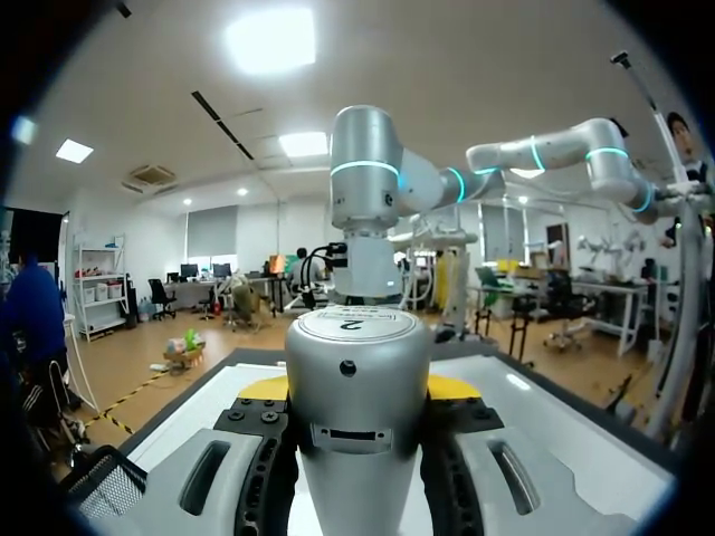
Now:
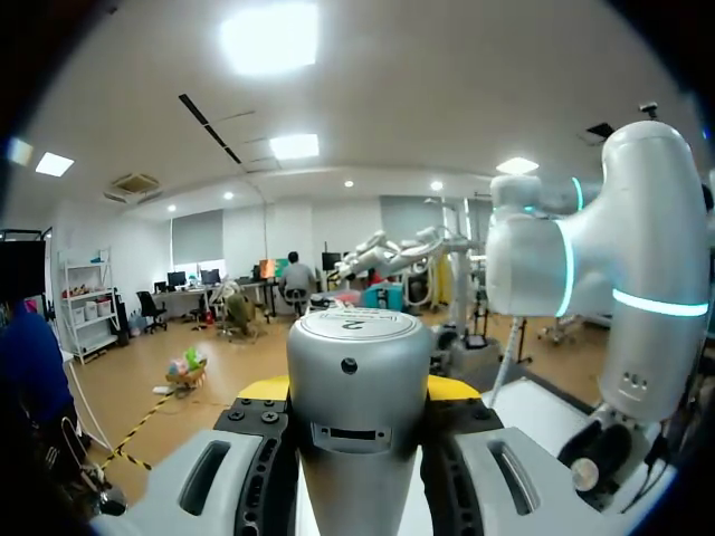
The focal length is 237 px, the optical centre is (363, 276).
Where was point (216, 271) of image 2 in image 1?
[227, 265]
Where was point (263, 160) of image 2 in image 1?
[274, 157]
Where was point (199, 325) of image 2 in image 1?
[207, 315]
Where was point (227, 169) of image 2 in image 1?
[240, 165]
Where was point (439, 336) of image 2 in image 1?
[438, 335]
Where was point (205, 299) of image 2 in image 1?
[214, 291]
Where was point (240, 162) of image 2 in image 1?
[253, 158]
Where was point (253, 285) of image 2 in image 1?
[262, 279]
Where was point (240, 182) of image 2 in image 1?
[253, 179]
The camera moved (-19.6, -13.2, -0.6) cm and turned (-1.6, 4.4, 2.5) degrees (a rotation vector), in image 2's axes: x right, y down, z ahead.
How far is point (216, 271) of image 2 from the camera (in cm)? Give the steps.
Same point in image 1: (227, 265)
Lens distortion: too large to triangulate
Estimated depth: about 425.3 cm
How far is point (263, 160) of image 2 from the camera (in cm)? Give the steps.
Same point in image 1: (274, 157)
Lens distortion: too large to triangulate
Estimated depth: about 289.9 cm
